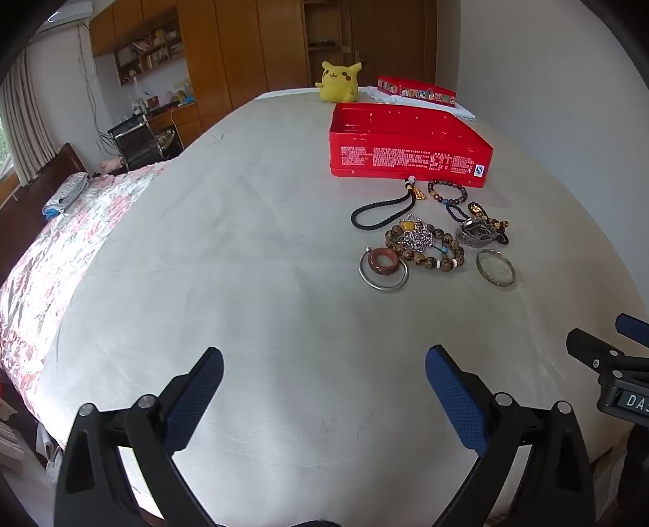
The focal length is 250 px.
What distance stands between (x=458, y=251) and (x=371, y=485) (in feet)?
0.720

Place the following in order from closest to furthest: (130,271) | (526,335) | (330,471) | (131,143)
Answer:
(330,471)
(526,335)
(130,271)
(131,143)

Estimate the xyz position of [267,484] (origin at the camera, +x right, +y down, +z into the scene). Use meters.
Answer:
(-0.037, 0.142, 0.111)

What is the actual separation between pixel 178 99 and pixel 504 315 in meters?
3.437

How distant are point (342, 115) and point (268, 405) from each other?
53.1 centimetres

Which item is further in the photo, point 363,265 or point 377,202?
point 377,202

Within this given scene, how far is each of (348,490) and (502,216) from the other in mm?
357

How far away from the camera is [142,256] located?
0.265 metres

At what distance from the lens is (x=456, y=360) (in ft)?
0.529

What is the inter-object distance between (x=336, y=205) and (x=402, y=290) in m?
0.142

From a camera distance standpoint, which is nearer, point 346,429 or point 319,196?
point 346,429

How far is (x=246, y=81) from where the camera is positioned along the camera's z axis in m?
1.726

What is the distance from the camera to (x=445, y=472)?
10.6 centimetres

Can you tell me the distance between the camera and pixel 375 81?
7.002 feet

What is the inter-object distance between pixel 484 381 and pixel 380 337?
0.304 ft

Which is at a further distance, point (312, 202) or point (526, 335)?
point (312, 202)

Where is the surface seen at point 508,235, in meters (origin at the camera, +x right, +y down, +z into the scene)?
(0.234, -0.038, 0.255)

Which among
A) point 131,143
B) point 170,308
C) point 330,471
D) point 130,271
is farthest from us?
point 131,143

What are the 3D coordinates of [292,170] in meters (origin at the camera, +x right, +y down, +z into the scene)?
(-0.050, -0.147, 0.373)

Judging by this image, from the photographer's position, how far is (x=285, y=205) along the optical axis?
0.307 m

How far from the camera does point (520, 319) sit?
0.176m

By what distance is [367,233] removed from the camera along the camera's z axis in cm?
26.2

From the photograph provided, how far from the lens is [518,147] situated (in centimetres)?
51.3
